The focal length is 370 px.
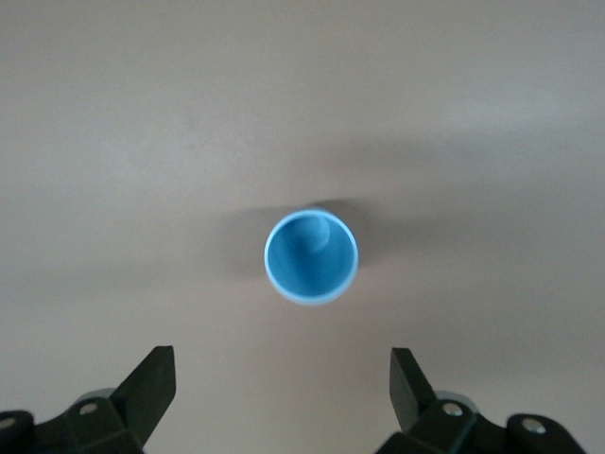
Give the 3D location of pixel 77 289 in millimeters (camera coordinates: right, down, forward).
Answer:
(-252, 65, 402)

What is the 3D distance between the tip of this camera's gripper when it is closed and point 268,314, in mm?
254

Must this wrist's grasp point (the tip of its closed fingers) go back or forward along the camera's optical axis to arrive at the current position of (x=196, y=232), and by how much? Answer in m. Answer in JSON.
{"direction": "forward", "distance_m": 0.228}

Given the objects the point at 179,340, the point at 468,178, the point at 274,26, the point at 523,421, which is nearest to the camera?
the point at 523,421

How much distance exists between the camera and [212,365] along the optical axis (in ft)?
1.40

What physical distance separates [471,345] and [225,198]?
330 mm

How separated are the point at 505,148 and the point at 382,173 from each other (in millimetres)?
132

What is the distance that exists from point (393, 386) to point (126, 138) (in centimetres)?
34.9

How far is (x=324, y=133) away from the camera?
0.37m

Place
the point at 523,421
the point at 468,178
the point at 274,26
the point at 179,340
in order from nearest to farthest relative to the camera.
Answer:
the point at 523,421 → the point at 274,26 → the point at 468,178 → the point at 179,340

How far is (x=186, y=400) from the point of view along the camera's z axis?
435 mm

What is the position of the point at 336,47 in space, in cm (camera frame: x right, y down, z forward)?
(3.0, -18.0, 35.7)

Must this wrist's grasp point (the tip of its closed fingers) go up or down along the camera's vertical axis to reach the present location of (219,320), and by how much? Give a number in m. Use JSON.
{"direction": "down", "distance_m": 0.039}

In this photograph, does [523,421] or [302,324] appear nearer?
[523,421]

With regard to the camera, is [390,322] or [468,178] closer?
[468,178]

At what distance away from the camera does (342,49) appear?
358 mm

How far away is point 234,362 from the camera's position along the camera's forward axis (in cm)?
42.6

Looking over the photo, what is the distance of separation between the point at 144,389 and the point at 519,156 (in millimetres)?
405

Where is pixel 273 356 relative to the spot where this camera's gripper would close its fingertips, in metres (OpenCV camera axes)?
(-0.027, 0.083, 0.261)

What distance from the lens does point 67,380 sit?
1.395 feet

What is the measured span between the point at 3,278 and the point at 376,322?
41.6 cm

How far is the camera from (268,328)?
0.42m

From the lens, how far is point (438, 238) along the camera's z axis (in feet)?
1.31

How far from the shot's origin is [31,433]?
10.2cm

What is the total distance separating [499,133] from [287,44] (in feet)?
0.77

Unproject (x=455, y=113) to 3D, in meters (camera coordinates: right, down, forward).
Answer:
(0.153, -0.120, 0.373)

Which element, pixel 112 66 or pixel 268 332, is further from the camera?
pixel 268 332
